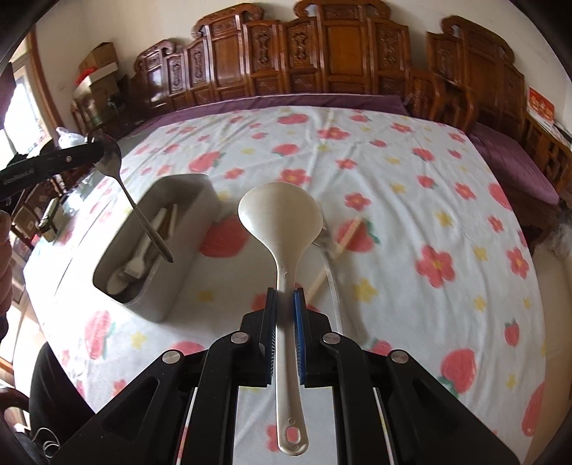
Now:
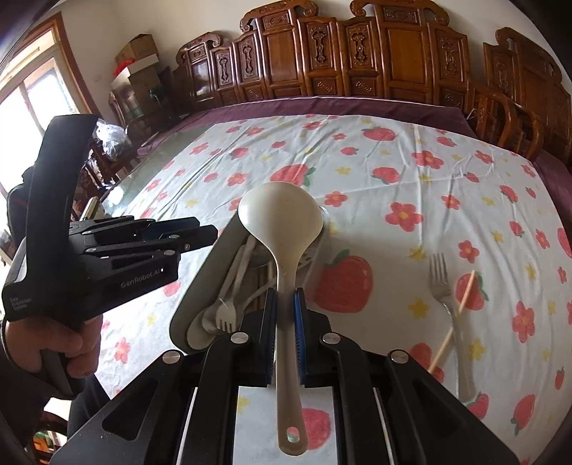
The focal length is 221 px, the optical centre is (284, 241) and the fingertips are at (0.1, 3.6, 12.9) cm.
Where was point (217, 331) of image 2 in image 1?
[128, 279]
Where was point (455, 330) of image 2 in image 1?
[331, 270]
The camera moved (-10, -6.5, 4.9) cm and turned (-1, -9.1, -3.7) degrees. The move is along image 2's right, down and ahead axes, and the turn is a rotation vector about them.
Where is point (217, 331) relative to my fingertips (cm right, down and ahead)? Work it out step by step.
Match in image 1: (128, 279)
Lens distortion: significant, but it mostly cancels in the depth
Without the rotation = (128, 279) rotated by (1, 9.1, 3.7) degrees = (174, 264)
Disparity in y = 264 - 331 = -67 px
Pixels from centre = 264 - 241 = 23 px
Depth = (focal length × move down - pixels from centre × move ahead) / disparity = (221 × (-6.5) - 23 × 4.9) / (-67) = (-1436.5 - 112.7) / (-67) = -1549.2 / (-67) = 23.1 cm
Right of the camera ≈ -7.7 cm
Down from the camera ≈ 10.3 cm
Offset = (right, down, depth) - fingertips = (-7.7, 10.3, 23.1) - (0.1, 3.6, 12.9) = (-7.8, 6.7, 10.2) cm
Between the fingers? no
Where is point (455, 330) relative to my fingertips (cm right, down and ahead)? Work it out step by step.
Match in image 1: (331, 270)
Lens distortion: too large to triangulate
Estimated depth ≈ 17.1 cm
Right of the camera ≈ 18.6 cm
Down from the camera ≈ 9.7 cm
Offset = (right, down, depth) - fingertips = (18.6, 9.7, 17.1) - (0.1, 3.6, 12.9) = (18.5, 6.1, 4.2) cm
Between the fingers? no
